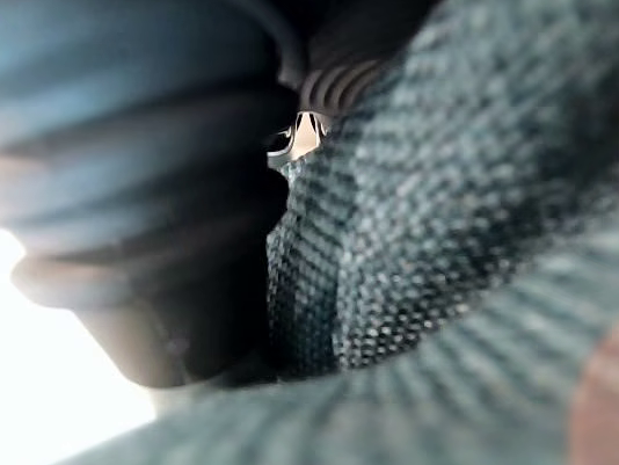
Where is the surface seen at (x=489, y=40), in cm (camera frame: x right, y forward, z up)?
(2.4, 4.7, 2.5)

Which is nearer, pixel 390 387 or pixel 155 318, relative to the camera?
pixel 390 387

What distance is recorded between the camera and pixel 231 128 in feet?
0.242

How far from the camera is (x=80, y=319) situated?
6.7 centimetres

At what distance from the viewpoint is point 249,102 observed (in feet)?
0.197

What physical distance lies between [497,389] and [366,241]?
0.029 meters

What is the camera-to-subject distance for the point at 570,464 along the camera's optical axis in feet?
0.084

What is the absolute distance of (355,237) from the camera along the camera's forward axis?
0.063 metres

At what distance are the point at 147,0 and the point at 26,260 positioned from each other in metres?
0.049

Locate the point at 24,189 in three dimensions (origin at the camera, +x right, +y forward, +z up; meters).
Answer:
(-0.042, 0.052, 0.006)

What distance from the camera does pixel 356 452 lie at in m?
0.039

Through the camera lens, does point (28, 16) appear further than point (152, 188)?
No

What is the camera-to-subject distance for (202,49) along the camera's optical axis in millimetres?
50

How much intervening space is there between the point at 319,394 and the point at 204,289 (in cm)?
2.7

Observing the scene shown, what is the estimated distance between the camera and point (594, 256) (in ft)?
0.141

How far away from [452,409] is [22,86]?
7.5 cm

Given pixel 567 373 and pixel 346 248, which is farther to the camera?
pixel 346 248

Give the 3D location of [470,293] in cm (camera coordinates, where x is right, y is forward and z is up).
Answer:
(2.5, 5.5, -1.0)

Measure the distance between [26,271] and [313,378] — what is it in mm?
55

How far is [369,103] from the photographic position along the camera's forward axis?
0.061m

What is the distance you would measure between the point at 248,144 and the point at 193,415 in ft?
0.181
